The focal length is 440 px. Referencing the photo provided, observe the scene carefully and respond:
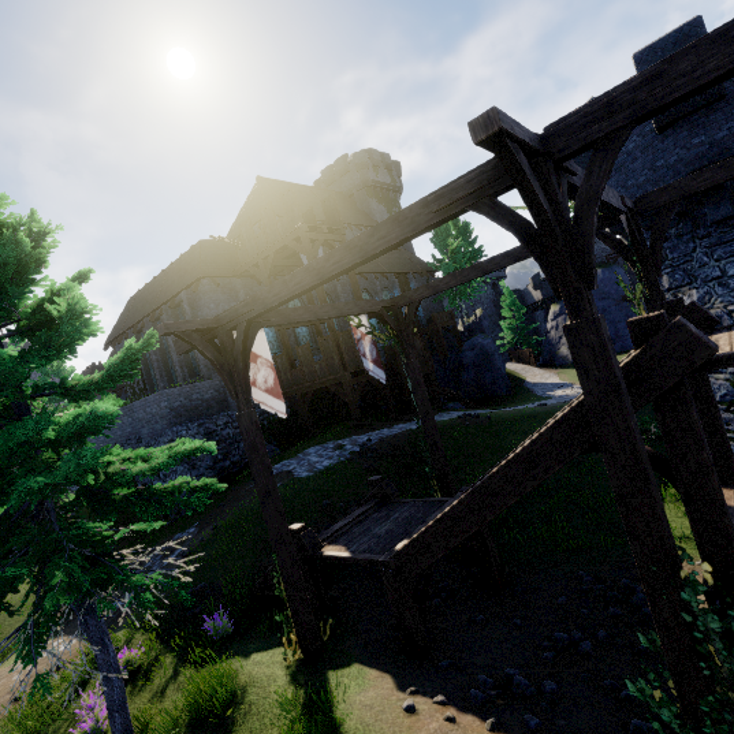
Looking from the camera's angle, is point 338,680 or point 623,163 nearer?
point 338,680

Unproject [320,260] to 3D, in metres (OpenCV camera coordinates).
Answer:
(-0.69, -1.56, 6.33)

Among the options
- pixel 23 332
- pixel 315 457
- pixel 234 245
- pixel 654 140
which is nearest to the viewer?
pixel 23 332

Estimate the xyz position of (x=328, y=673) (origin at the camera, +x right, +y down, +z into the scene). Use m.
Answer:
(-0.67, 5.21, 7.64)

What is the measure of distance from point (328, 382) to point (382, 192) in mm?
32046

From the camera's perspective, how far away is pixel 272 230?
23985mm

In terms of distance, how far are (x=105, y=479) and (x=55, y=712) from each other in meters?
6.66

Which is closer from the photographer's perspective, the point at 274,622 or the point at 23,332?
the point at 23,332

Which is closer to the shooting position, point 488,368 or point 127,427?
point 127,427

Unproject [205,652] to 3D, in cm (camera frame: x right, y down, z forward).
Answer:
(-356, 625, 977)

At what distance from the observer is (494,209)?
467 cm

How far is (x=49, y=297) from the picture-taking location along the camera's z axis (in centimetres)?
772

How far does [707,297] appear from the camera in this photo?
460 inches

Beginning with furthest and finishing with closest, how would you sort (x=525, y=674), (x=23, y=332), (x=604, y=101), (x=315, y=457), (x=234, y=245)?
(x=234, y=245) > (x=315, y=457) > (x=23, y=332) > (x=525, y=674) > (x=604, y=101)

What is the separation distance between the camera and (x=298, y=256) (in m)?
27.2

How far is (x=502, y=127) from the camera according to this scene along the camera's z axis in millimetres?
3420

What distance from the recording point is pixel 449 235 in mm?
42594

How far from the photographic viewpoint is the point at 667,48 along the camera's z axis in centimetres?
983

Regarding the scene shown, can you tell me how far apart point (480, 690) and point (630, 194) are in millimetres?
12784

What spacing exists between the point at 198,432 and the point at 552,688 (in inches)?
733

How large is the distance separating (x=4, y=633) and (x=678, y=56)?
79.6 ft

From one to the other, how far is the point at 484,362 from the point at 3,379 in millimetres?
37663

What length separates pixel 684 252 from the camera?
39.2ft
